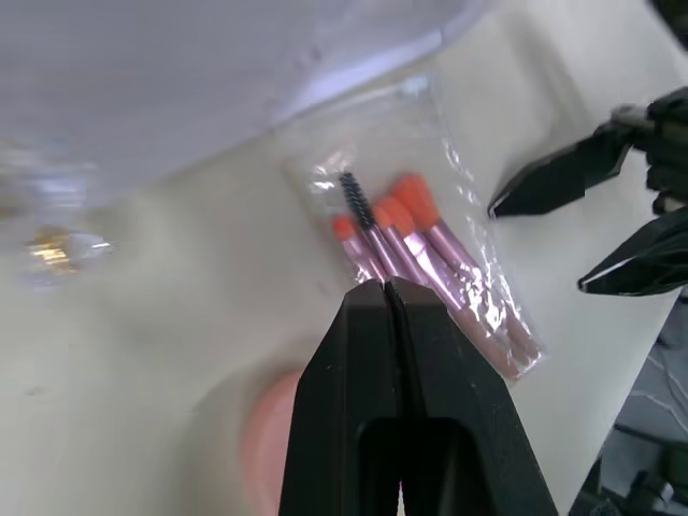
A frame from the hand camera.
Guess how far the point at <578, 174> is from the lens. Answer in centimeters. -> 22.3 cm.
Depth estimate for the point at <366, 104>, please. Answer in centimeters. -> 19.8 cm.
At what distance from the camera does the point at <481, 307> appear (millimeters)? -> 207 mm.
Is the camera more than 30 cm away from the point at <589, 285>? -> No.
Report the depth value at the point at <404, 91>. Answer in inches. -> 8.3 in.
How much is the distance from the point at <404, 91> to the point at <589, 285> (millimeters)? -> 125 mm.
